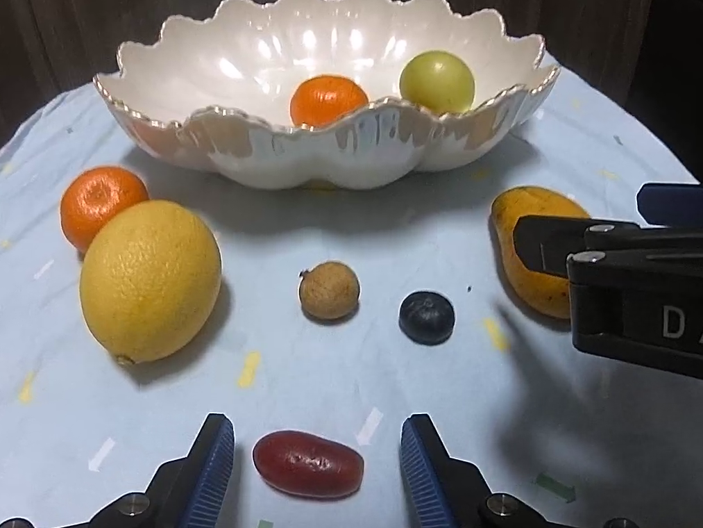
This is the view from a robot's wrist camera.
Operator: Sweeping a sheet leftward across the whole view, which ends up covered last: the small brown round fruit at pixel (327, 290) or the lemon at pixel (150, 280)?
Robot: The lemon
Operator: Which of the lemon or the red oval fruit at pixel (308, 465) has the larger y coordinate if y increases downward in the image?
Robot: The red oval fruit
Operator: If you swept your eyes down from the top edge of the picture, which of the small brown round fruit at pixel (327, 290) or the red oval fruit at pixel (308, 465) would you come to first?
Robot: The small brown round fruit
Operator: If sunlight bounced off a mirror at the red oval fruit at pixel (308, 465) and landed on the lemon, which way in the frame would the reflected light travel, left or right?
Robot: Left
Operator: Shooting from very close at one fixed distance, which of the small brown round fruit at pixel (327, 290) or the lemon would need fewer photos stitched together to cover all of it?
Robot: The small brown round fruit
Operator: If someone assumed the lemon was exactly as large as the small brown round fruit at pixel (327, 290), would they overestimate or underestimate the size of the lemon?
Robot: Underestimate
